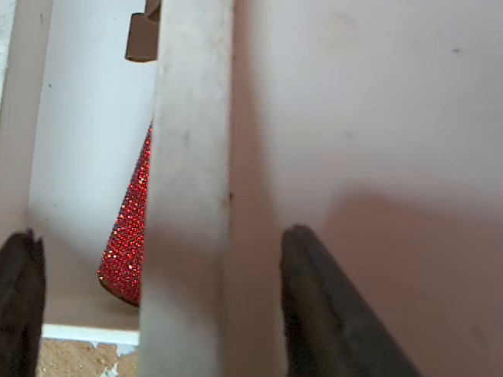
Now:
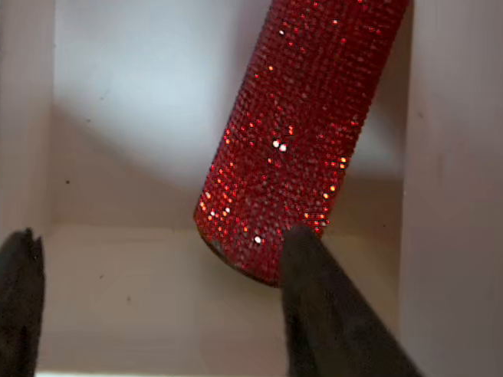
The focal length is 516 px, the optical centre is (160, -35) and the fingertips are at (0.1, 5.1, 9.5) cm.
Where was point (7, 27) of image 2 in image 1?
[1, 141]
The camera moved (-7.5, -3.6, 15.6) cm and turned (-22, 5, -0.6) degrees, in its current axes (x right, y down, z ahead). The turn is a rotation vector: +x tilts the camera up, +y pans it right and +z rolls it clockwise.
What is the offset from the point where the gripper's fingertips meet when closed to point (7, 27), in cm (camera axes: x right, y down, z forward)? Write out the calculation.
Same point in image 1: (1, 141)
Lens distortion: small, but non-square pixels can throw off triangulation
Estimated depth ≈ 13.1 cm
Right of the camera = (x - centre x) × depth / focal length = (7 - 160) × 13.1 / 516 = -3.9 cm
Down from the camera = (y - centre y) × depth / focal length = (27 - (-35)) × 13.1 / 516 = 1.6 cm
Offset = (right, down, depth) - fingertips = (-3.9, 1.6, 13.1) - (0.1, 5.1, 9.5) = (-4.0, -3.5, 3.6) cm
Between the fingers? no
